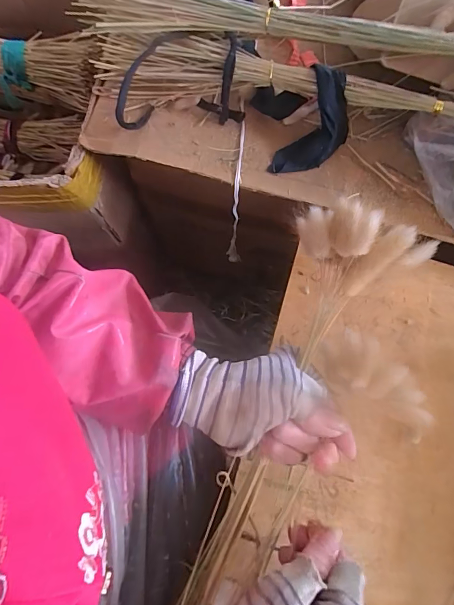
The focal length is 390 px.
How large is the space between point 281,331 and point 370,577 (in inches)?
8.34

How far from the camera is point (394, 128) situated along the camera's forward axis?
40.3cm

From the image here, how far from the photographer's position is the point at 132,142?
15.18 inches

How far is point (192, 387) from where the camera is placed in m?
0.296

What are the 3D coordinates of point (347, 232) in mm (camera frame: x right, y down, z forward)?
(92, -55, 287)

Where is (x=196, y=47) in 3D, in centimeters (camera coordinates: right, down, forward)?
(-3.0, -24.7, 34.2)

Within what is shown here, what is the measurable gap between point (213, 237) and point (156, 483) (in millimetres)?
420

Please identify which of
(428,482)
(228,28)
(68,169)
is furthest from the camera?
(68,169)

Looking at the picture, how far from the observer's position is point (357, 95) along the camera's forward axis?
1.073 feet

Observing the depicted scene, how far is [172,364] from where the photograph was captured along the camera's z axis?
0.282 meters

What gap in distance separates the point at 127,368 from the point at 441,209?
33.1 cm

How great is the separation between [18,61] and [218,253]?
449 mm

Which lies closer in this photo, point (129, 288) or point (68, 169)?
point (129, 288)

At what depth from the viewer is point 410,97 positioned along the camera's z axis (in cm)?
32.0

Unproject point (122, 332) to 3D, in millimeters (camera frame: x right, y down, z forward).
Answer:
(-78, 20, 300)

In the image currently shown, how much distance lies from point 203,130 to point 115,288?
0.647ft

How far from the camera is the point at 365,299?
396 millimetres

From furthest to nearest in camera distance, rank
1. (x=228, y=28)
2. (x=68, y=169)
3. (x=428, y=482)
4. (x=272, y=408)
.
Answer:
1. (x=68, y=169)
2. (x=428, y=482)
3. (x=228, y=28)
4. (x=272, y=408)

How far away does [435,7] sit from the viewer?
31.7cm

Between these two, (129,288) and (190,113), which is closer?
(129,288)

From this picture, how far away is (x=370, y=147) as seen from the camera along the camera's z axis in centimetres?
39.7

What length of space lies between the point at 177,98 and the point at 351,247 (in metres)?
0.250

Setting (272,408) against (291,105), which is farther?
(291,105)
